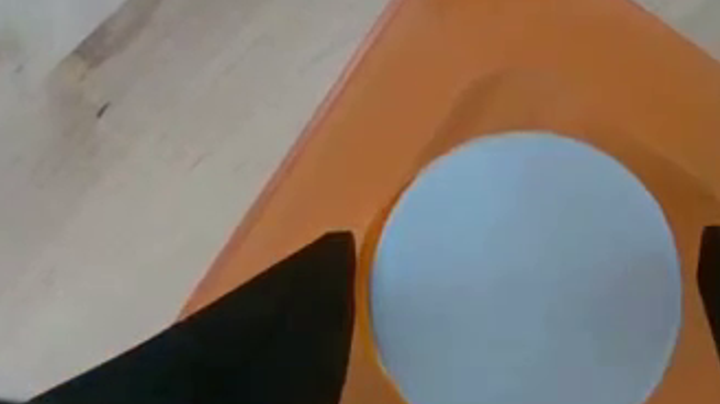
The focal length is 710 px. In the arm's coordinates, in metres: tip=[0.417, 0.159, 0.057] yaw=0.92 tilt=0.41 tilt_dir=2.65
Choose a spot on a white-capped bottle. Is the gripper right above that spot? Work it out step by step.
White-capped bottle: pixel (523, 290)
Going straight down, the gripper lands at: (524, 260)
Gap right in the picture ≈ 0.000 m
Gap up in the picture ≈ -0.003 m
Picture right, in the arm's axes = (cos(yaw), sin(yaw)) = (cos(0.92), sin(0.92)) = (0.606, 0.796)
Picture up, in the arm's axes = (-sin(yaw), cos(yaw)) = (-0.796, 0.606)
Move = gap right × picture right + gap up × picture up = 0.000 × (0.606, 0.796) + (-0.003) × (-0.796, 0.606) = (0.002, -0.002) m
Goal = tip + move = (0.417, 0.159) + (0.002, -0.002) = (0.419, 0.157) m
Length of the move = √(0.002² + (-0.002)²) = 0.003 m
Lined up (within 0.02 m)? 0.003 < 0.02, so yes
